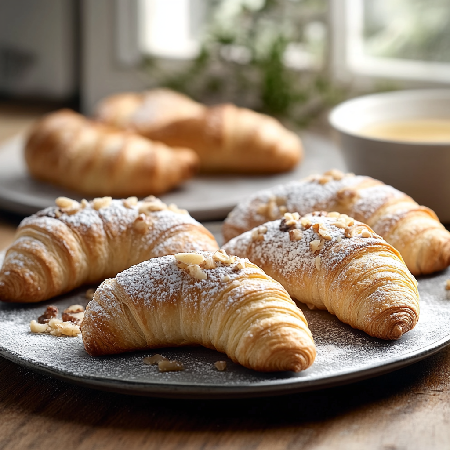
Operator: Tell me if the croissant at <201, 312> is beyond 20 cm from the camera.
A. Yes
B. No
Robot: A
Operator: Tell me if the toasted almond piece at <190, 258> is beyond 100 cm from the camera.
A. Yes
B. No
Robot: B
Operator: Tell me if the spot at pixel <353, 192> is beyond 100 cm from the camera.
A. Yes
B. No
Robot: B
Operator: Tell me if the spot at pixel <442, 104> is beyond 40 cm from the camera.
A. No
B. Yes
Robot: B
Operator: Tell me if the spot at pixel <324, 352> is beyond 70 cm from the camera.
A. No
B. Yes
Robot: A
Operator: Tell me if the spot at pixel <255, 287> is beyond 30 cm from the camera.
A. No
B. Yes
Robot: B
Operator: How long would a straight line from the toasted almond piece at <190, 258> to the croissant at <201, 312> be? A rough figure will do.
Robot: 3 cm
